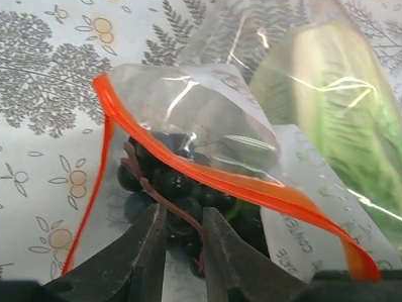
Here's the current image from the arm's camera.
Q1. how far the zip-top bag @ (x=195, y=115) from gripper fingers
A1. Roughly 38 millimetres.

